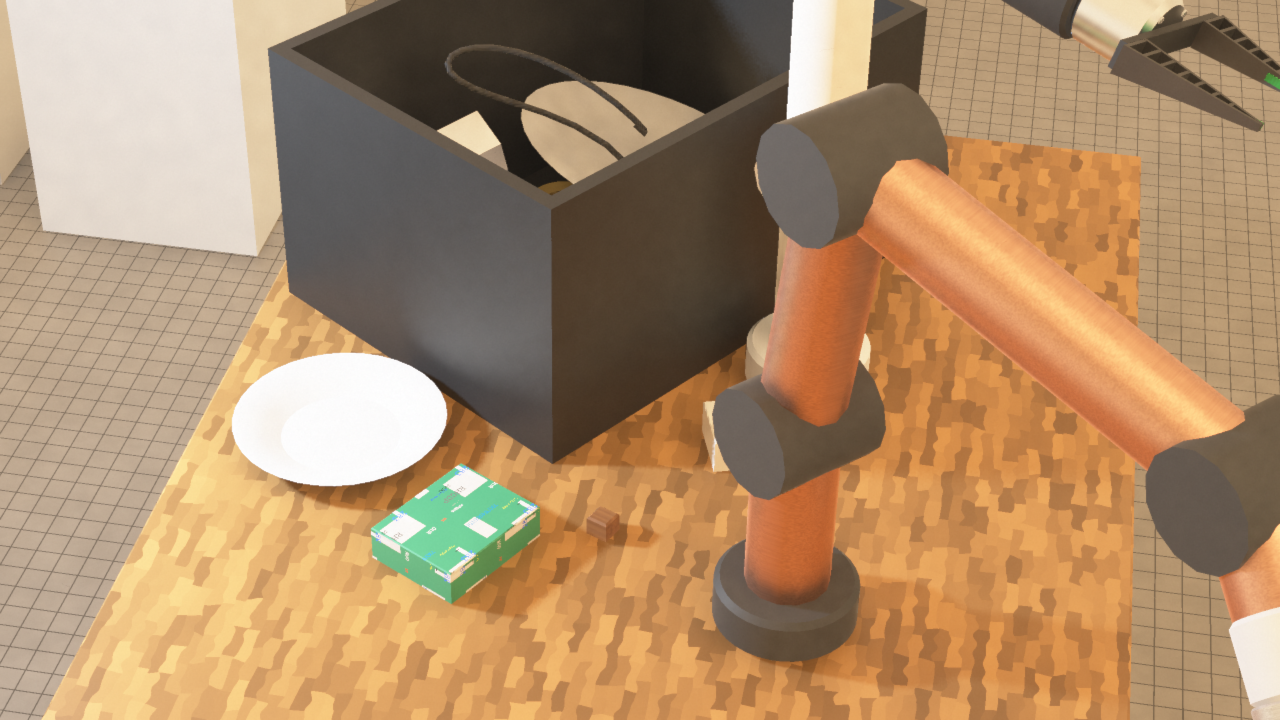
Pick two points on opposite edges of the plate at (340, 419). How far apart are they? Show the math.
True size ≈ 15.4 cm
Opposite edges: (232, 419), (445, 419)
Size in the image = 445 - 232 = 213 px
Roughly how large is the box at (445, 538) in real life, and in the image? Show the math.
True size ≈ 9.6 cm
Opposite edges: (402, 573), (509, 490)
Size in the image = √((509 - 402)² + (573 - 490)²) = 135 px
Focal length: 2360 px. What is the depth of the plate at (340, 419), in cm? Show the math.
Depth = focal length × true size / size in the image = 2360 × 15.4 / 213 = 170.6 cm
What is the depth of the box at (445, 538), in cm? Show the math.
Depth = focal length × true size / size in the image = 2360 × 9.6 / 135 = 167.8 cm
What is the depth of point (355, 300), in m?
1.80
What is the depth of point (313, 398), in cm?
175.0
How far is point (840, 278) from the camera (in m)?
1.36
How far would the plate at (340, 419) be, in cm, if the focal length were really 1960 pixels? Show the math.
Depth = focal length × true size / size in the image = 1960 × 15.4 / 213 = 141.7 cm
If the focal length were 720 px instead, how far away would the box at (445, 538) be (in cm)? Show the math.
Depth = focal length × true size / size in the image = 720 × 9.6 / 135 = 51.2 cm
